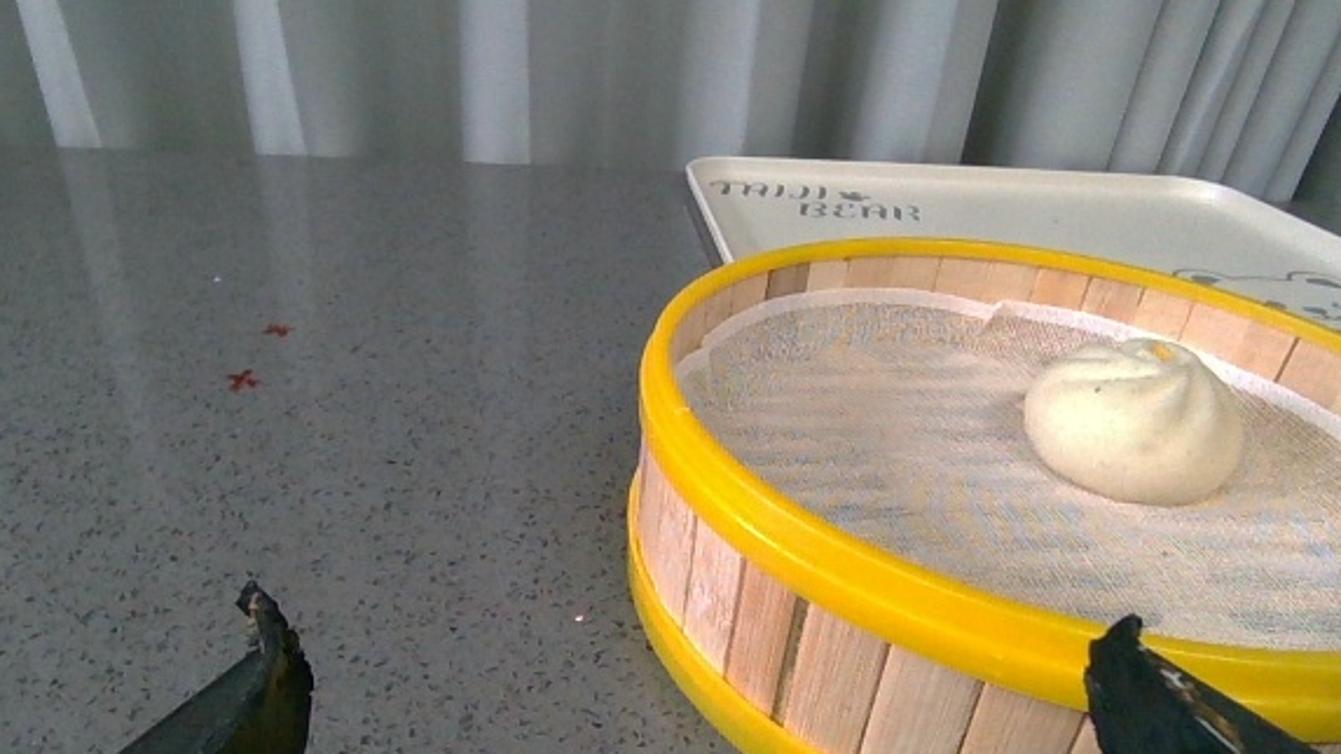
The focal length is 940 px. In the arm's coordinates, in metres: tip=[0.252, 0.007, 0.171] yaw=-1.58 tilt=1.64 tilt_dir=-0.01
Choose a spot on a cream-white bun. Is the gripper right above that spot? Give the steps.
Cream-white bun: pixel (1131, 420)
Where the gripper would land: below the picture
Gap right in the picture ~ 0.139 m
Gap up in the picture ~ 0.157 m
Picture right, in the arm's axes = (cos(yaw), sin(yaw)) = (cos(-1.58), sin(-1.58)) = (-0.009, -1.000)
Picture up, in the arm's axes = (-sin(yaw), cos(yaw)) = (1.000, -0.009)
Move = gap right * picture right + gap up * picture up = 0.139 * (-0.009, -1.000) + 0.157 * (1.000, -0.009) = (0.156, -0.140) m
Target = tip + move = (0.252, 0.007) + (0.156, -0.140) = (0.408, -0.133) m
Length of the move = sqrt(0.156**2 + (-0.140)**2) = 0.210 m
Lined up (within 0.02 m)? 0.210 >= 0.02, so no
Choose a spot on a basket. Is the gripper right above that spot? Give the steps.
Basket: pixel (913, 701)
Where the gripper would land: below the picture
Gap right in the picture ~ 0.051 m
Gap up in the picture ~ 0.059 m
Picture right, in the arm's axes = (cos(yaw), sin(yaw)) = (cos(-1.58), sin(-1.58)) = (-0.009, -1.000)
Picture up, in the arm's axes = (-sin(yaw), cos(yaw)) = (1.000, -0.009)
Move = gap right * picture right + gap up * picture up = 0.051 * (-0.009, -1.000) + 0.059 * (1.000, -0.009) = (0.059, -0.052) m
Target = tip + move = (0.252, 0.007) + (0.059, -0.052) = (0.311, -0.045) m
Length of the move = sqrt(0.059**2 + (-0.052)**2) = 0.079 m
Lined up (within 0.02 m)? 0.079 >= 0.02, so no
